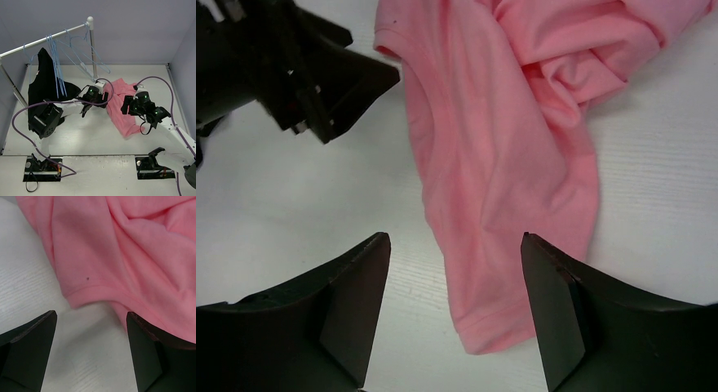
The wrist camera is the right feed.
### my fingertips and the t-shirt at (506, 188): how far apart, in metres?
0.107 m

